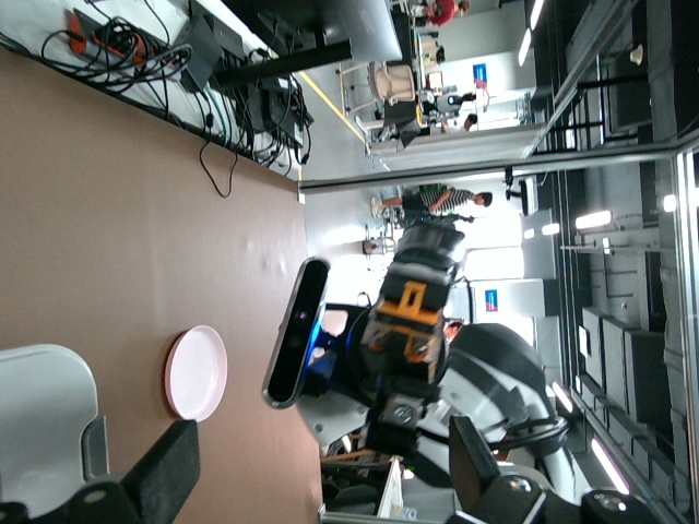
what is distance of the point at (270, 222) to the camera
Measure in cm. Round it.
125 centimeters

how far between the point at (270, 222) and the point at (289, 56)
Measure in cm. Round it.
46 centimeters

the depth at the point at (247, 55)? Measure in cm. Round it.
114 centimeters

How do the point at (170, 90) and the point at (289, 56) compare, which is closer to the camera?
the point at (170, 90)

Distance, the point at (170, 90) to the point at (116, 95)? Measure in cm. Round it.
15 centimeters

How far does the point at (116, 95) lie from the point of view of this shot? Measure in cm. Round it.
70 centimeters

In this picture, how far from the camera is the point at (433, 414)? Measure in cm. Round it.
31 centimeters

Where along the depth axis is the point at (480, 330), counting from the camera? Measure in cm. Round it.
35 centimeters

